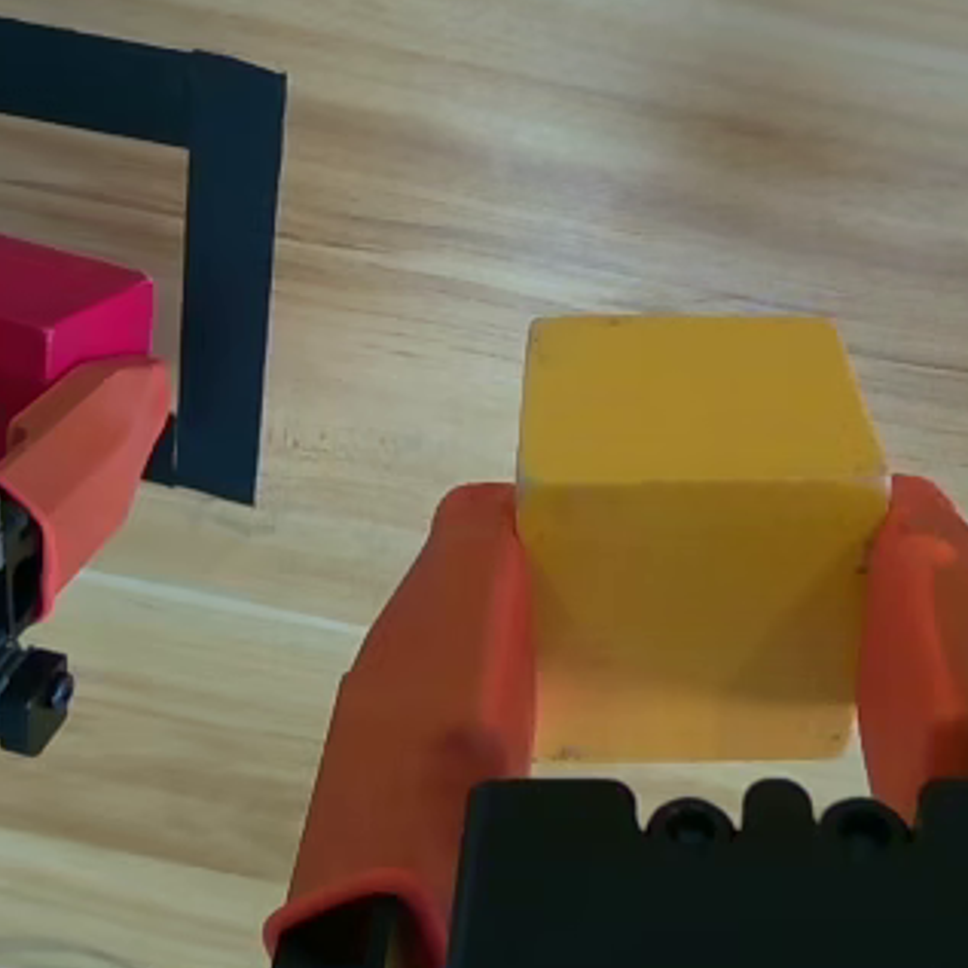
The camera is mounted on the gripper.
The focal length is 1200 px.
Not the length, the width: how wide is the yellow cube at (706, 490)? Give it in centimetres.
My estimate is 3.8 centimetres.

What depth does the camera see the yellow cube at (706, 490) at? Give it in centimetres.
About 12.7 centimetres from the camera.

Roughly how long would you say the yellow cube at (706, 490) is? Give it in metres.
around 0.055 metres

